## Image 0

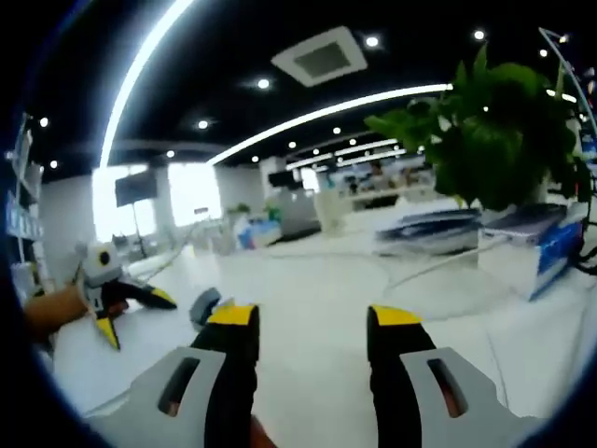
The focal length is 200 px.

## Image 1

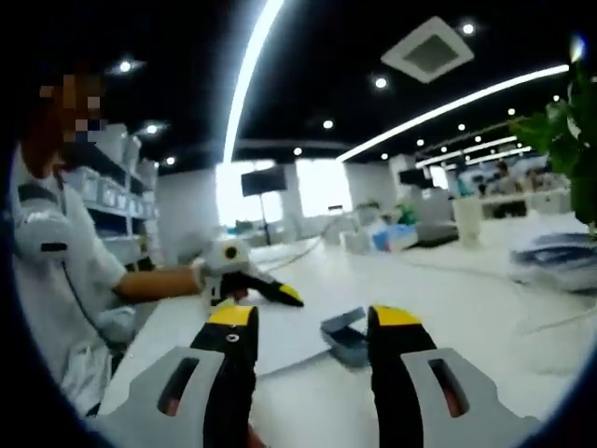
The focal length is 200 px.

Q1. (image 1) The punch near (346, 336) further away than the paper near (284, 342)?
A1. No.

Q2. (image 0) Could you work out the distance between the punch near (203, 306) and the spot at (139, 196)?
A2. Approximately 2315 mm.

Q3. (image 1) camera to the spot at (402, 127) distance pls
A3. Roughly 3681 mm from the viewpoint.

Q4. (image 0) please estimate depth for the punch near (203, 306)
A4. Estimated at 151 mm.

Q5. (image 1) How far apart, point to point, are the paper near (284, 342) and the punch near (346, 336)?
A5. 81 mm

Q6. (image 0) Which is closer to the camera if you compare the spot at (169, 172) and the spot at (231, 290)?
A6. That's the spot at (231, 290).

